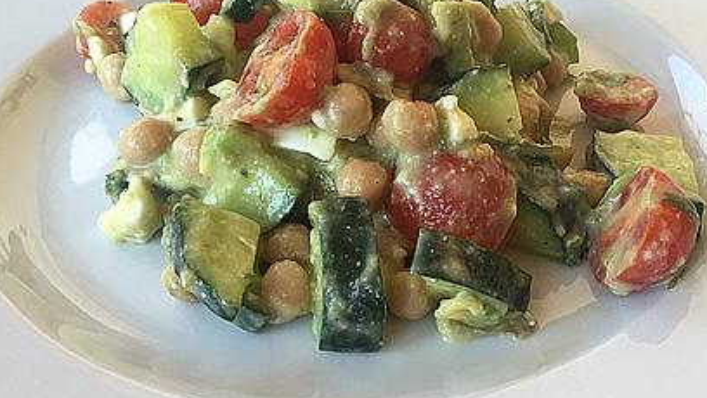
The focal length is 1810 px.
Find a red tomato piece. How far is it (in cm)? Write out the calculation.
Location: (453, 198)
Opposite edges: (389, 196), (513, 201)
Apparent span = √((513 − 389)² + (201 − 196)²) = 124 px
True span ≈ 2.3 cm
Distance from the camera = focal length × true span / apparent span = 1810 × 2.3 / 124 = 33.6 cm
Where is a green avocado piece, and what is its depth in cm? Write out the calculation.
Location: (248, 175)
Opposite edges: (203, 141), (291, 206)
Apparent span = √((291 − 203)² + (206 − 141)²) = 109 px
True span ≈ 2.0 cm
Distance from the camera = focal length × true span / apparent span = 1810 × 2.0 / 109 = 33.2 cm
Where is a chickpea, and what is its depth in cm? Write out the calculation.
Location: (286, 291)
Opposite edges: (285, 320), (286, 260)
Apparent span = √((286 − 285)² + (320 − 260)²) = 60 px
True span ≈ 1.1 cm
Distance from the camera = focal length × true span / apparent span = 1810 × 1.1 / 60 = 33.2 cm
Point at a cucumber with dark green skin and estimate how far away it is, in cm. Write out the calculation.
Location: (345, 276)
Opposite edges: (338, 198), (352, 352)
Apparent span = √((352 − 338)² + (352 − 198)²) = 155 px
True span ≈ 2.7 cm
Distance from the camera = focal length × true span / apparent span = 1810 × 2.7 / 155 = 31.5 cm
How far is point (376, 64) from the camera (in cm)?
34.0
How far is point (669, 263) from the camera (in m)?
0.314
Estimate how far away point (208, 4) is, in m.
0.368
